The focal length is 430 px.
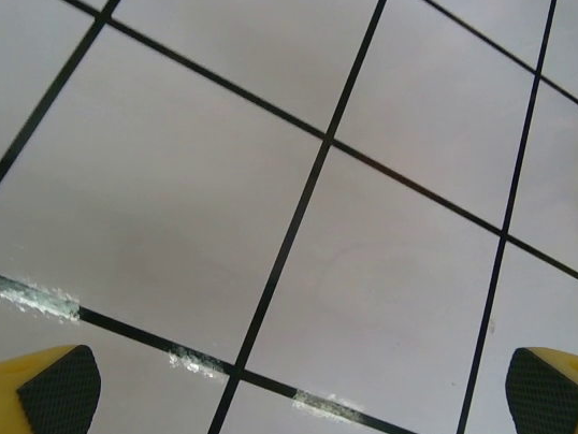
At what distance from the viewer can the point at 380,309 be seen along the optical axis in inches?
6.88

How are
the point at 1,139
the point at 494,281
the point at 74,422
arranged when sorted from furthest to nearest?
the point at 494,281
the point at 1,139
the point at 74,422

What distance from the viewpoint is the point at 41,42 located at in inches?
5.96

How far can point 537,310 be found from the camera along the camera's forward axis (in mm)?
201

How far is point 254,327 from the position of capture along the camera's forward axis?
157mm

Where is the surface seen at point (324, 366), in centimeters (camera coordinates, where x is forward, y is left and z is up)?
(16.3, -1.4, -5.7)

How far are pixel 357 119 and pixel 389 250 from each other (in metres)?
0.059

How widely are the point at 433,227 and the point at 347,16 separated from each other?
106 mm

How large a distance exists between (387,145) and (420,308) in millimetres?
73

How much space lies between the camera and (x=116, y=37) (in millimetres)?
160

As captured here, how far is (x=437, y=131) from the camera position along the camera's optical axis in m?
0.202

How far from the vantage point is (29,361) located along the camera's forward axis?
3.32 inches

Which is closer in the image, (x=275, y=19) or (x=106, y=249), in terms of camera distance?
(x=106, y=249)

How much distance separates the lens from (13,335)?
133 mm

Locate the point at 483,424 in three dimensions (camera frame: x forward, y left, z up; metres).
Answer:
(0.180, -0.084, -0.089)

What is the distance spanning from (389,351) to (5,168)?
0.155 m

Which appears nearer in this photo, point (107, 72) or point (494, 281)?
point (107, 72)

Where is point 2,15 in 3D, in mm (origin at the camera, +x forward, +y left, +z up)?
(149, 101, 71)

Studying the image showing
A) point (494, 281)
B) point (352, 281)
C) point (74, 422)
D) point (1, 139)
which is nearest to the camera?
point (74, 422)

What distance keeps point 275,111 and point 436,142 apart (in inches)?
3.16

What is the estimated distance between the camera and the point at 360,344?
0.555ft

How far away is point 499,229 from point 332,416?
0.118m

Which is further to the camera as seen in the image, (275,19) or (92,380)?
(275,19)
